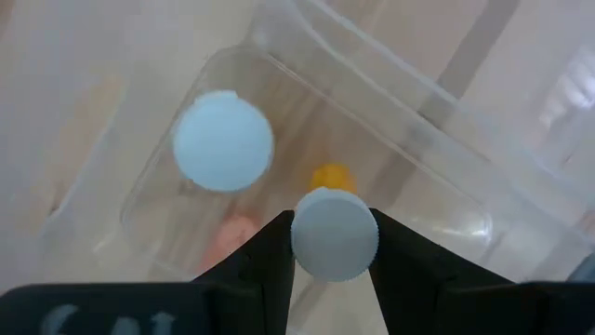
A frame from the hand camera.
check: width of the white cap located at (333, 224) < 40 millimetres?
Yes.
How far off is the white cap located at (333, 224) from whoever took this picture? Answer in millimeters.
About 85 millimetres.
